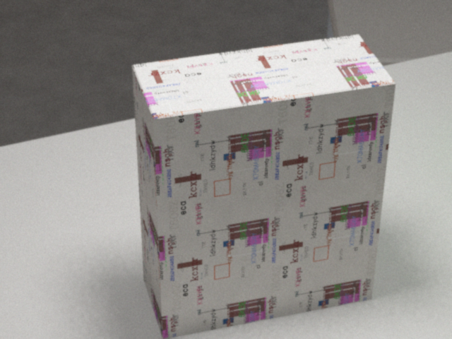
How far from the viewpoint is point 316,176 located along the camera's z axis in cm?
71.7

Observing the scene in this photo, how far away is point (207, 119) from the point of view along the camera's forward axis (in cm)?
66.7

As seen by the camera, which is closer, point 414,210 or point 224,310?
point 224,310

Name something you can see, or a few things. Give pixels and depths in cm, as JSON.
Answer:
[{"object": "box", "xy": [260, 181], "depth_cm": 70.6}]

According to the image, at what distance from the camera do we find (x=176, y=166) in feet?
2.23

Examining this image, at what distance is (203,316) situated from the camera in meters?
0.76

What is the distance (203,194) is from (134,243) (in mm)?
166

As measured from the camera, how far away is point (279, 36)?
9.969 ft

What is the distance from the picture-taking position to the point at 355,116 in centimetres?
69.7

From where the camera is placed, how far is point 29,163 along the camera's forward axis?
3.067 ft

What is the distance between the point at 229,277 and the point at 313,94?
0.486 ft

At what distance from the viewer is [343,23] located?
214.5cm

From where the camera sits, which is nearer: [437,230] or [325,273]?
[325,273]

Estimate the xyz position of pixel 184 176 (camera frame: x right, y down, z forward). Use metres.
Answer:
(-0.026, 0.004, 0.687)

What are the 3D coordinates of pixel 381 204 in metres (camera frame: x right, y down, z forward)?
(0.106, 0.024, 0.747)

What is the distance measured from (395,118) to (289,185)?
306 millimetres

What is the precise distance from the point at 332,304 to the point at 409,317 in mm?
55

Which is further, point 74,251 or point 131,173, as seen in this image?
point 131,173
